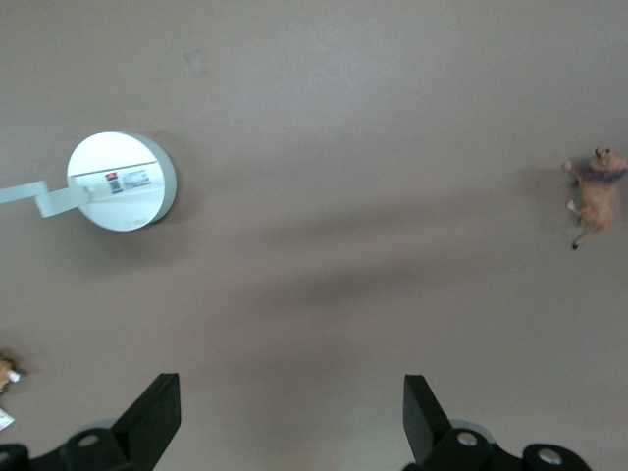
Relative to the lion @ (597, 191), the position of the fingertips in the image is lower.
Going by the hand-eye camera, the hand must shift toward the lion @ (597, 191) up.
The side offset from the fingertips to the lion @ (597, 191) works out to 33 cm to the right.
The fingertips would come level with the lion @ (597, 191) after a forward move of 27 cm.
